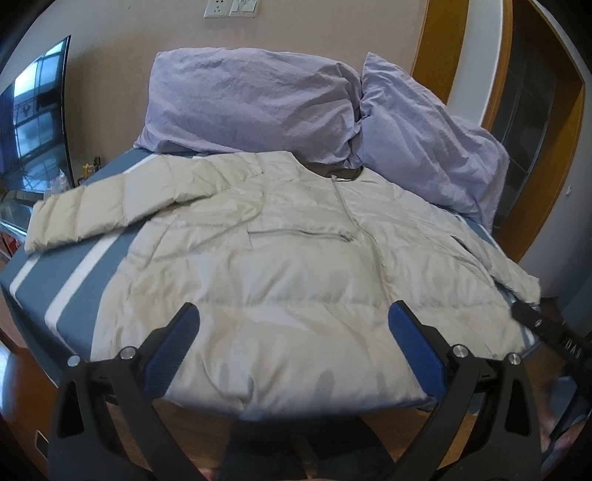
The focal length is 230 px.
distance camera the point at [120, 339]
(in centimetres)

12.5 cm

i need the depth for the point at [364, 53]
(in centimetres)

48.6 cm

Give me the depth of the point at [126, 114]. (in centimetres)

59.3 cm

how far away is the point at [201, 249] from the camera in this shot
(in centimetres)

22.5 cm

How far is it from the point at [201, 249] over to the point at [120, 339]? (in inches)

5.0 in

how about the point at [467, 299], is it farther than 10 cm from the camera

Yep

